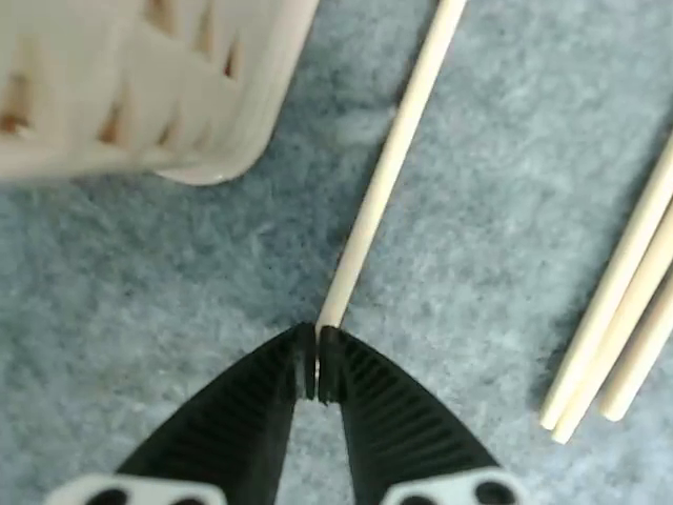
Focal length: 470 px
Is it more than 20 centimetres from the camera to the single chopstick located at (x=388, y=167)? No.
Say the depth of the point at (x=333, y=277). 12.6 centimetres.
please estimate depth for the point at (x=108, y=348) 13.1 centimetres.
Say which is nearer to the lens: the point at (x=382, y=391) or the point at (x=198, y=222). The point at (x=382, y=391).
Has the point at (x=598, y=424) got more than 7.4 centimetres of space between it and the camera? Yes.
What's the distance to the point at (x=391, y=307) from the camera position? 12.8 centimetres.
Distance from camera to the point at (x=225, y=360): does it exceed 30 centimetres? No.
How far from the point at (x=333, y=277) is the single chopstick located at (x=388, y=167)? 3.2 centimetres.
